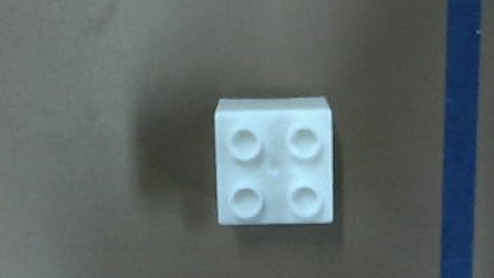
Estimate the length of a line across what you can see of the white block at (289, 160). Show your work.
Real size ≈ 3.1 cm
Edge pixels: (217, 162), (332, 160)
Size in pixels = sqrt((332 - 217)^2 + (162 - 160)^2) = 115 px
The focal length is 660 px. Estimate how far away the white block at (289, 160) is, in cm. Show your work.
Distance from the camera = focal length * real size / size in pixels = 660 * 3.1 / 115 = 17.8 cm
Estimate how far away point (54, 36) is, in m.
0.193
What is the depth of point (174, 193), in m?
0.199
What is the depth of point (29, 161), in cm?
19.8
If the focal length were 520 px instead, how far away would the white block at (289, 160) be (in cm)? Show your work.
Distance from the camera = focal length * real size / size in pixels = 520 * 3.1 / 115 = 14.0 cm
